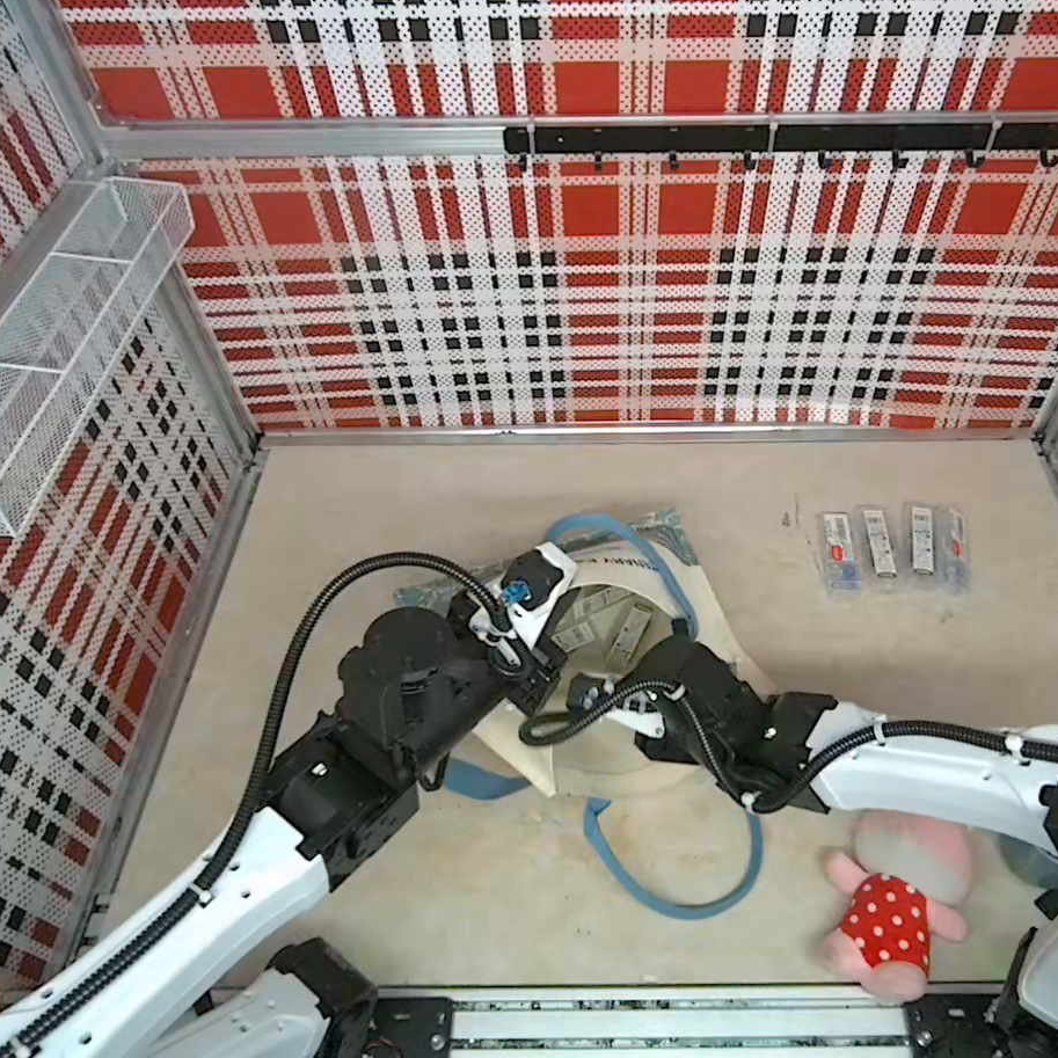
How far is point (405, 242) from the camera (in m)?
1.04
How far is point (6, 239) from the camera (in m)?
0.80
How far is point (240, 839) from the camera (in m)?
0.51
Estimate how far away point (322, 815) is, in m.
0.52
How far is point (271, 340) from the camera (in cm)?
115.2
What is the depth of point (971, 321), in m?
1.14
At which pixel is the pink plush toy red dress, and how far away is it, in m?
(889, 934), 0.749 m
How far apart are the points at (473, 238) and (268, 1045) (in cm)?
84.0
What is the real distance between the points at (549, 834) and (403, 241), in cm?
71.1
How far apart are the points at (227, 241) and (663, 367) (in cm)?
58.5
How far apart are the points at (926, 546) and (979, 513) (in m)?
0.10
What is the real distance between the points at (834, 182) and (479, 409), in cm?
59.0
